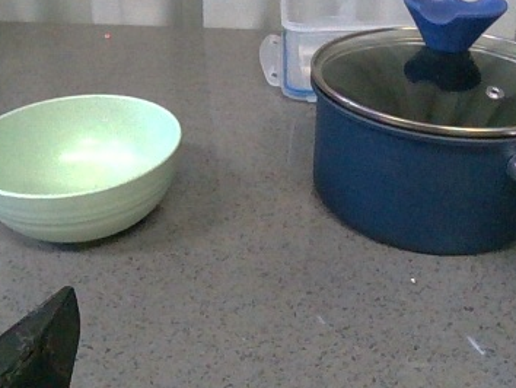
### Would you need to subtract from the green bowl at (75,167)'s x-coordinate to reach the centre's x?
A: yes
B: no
B

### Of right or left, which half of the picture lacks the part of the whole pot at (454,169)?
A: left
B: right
A

